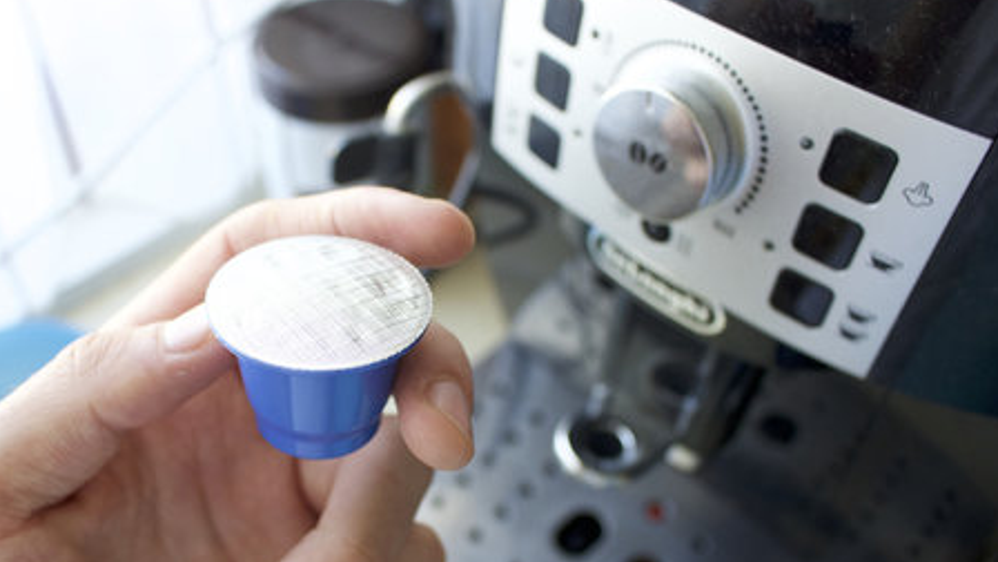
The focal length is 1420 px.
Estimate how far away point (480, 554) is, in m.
0.53
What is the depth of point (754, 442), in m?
0.52
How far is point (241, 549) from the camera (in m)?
0.47
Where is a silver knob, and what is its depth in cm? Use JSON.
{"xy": [671, 132], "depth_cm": 36.2}
